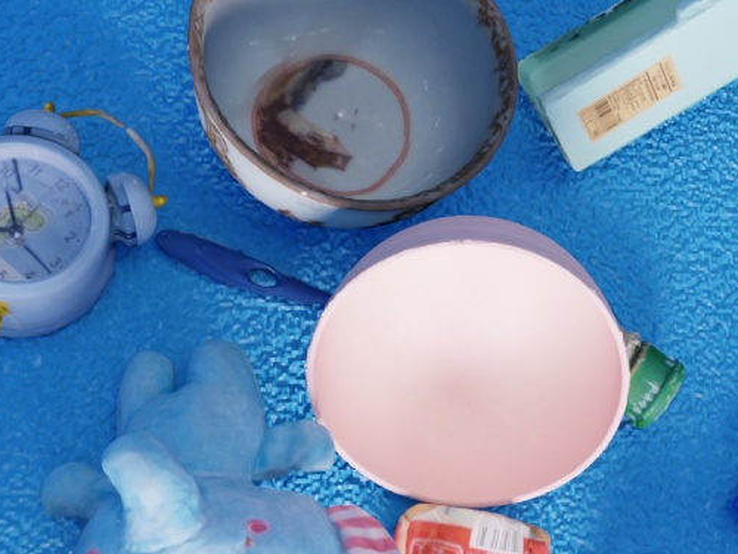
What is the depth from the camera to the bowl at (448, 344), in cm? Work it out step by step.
Opposite edges: (305, 360), (628, 360)
Actual span across the line of sight ~ 15.4 cm
Span in the image = 628 - 305 = 323 px
Focal length ~ 1350 px
Depth = focal length * actual span / span in the image = 1350 * 15.4 / 323 = 64.4 cm
